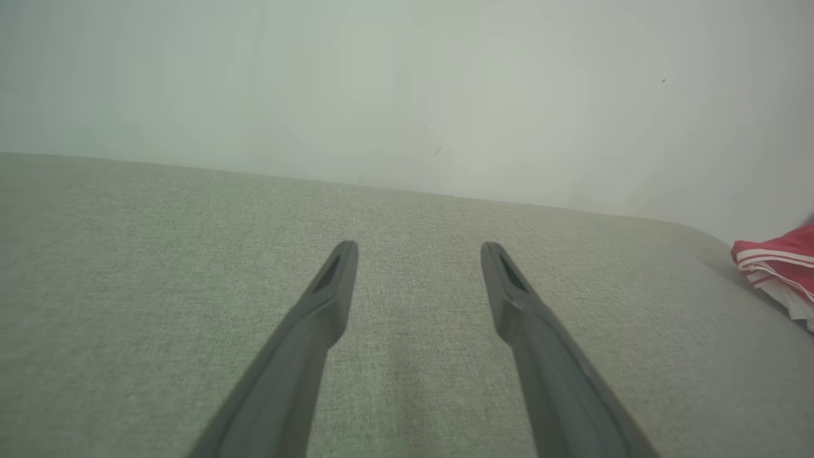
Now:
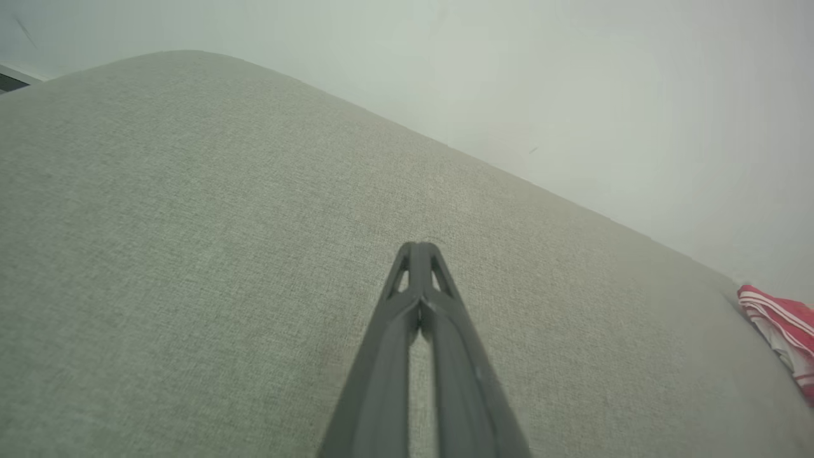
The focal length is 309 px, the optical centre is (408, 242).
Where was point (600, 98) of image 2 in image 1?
[487, 73]
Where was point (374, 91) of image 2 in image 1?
[211, 135]
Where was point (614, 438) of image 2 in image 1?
out of view
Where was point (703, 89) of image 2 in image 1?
[595, 33]
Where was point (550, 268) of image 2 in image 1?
[477, 365]
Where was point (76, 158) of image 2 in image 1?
out of view
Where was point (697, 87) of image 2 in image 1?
[588, 33]
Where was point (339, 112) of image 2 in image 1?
[103, 191]
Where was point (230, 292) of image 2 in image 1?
out of view
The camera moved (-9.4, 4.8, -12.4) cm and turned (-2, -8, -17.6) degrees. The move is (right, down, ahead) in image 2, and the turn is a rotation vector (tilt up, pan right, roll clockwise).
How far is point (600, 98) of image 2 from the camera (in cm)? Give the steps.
Match in image 1: (487, 73)
Lens distortion: small
Without the rotation = (487, 73) rotated by (2, 8, 17.6) degrees = (591, 90)
Shift in x = 591 - 600 = -9 px, too small to triangulate
Estimated depth ≈ 55.8 cm
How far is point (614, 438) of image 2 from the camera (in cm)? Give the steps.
Match in image 1: out of view, so can't triangulate
Estimated depth ≈ 19.4 cm
